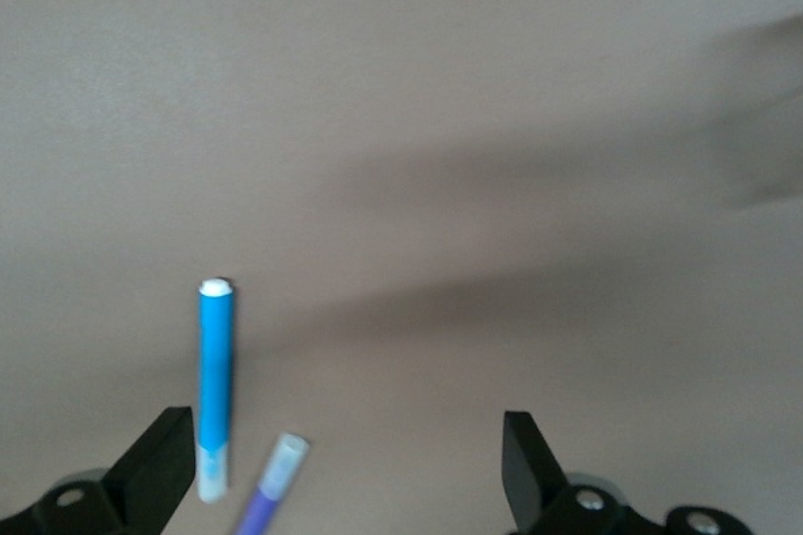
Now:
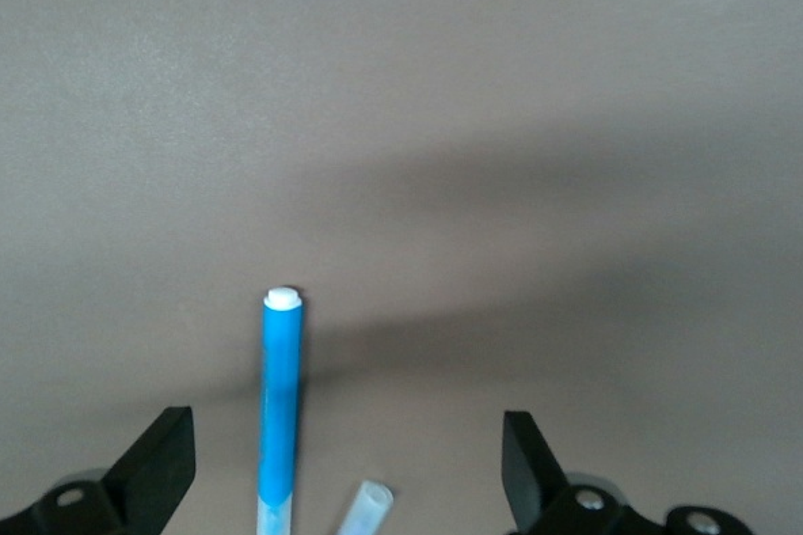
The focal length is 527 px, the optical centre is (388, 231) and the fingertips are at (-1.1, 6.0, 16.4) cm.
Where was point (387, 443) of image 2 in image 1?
[302, 403]
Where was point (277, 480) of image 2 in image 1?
[213, 431]
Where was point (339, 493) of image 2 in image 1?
[265, 442]
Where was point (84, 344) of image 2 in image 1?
[56, 324]
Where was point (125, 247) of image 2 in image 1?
[92, 245]
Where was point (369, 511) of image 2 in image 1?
[287, 456]
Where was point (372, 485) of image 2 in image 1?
[290, 436]
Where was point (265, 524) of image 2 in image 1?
[204, 465]
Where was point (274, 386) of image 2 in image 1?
[209, 358]
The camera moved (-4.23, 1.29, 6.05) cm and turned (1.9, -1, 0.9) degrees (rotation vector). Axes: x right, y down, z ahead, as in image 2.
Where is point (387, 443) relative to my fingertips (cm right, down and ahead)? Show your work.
In image 1: (302, 403)
Lens distortion: small
Without the rotation = (302, 403) rotated by (-1.9, 1, -0.9) degrees = (313, 423)
Shift in x = 313 − 387 = -74 px
Pixels from centre = 313 − 388 = -75 px
Depth = (focal length × move right − pixels from centre × move ahead) / shift = (527 × (-4.23) − (-75) × 6.05) / (-74) = (-2229.21 − (-453.75)) / (-74) = -1775.46 / (-74) = 24.0 cm
Right of the camera = (x − centre x) × depth / focal length = (387 − 388) × 24.0 / 527 = 0.0 cm
Down from the camera = (y − centre y) × depth / focal length = (443 − 231) × 24.0 / 527 = 9.7 cm
From the fingertips = (right, down, depth) − fingertips = (0.0, 9.7, 24.0) − (-1.1, 6.0, 16.4) = (1.1, 3.7, 7.6) cm
Between the fingers? no
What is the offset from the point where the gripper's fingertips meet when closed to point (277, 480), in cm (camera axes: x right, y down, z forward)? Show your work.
In image 1: (213, 431)
Lens distortion: small
Without the rotation = (213, 431) rotated by (-1.9, 1, -0.9) degrees = (224, 453)
Shift in x = 224 − 277 = -53 px
Pixels from centre = 224 − 388 = -164 px
Depth = (focal length × move right − pixels from centre × move ahead) / shift = (527 × (-4.23) − (-164) × 6.05) / (-53) = (-2229.21 − (-992.2)) / (-53) = -1237.01 / (-53) = 23.3 cm
Right of the camera = (x − centre x) × depth / focal length = (277 − 388) × 23.3 / 527 = -4.9 cm
Down from the camera = (y − centre y) × depth / focal length = (480 − 231) × 23.3 / 527 = 11.0 cm
From the fingertips = (right, down, depth) − fingertips = (-4.9, 11.0, 23.3) − (-1.1, 6.0, 16.4) = (-3.8, 5.0, 6.9) cm
Between the fingers? no
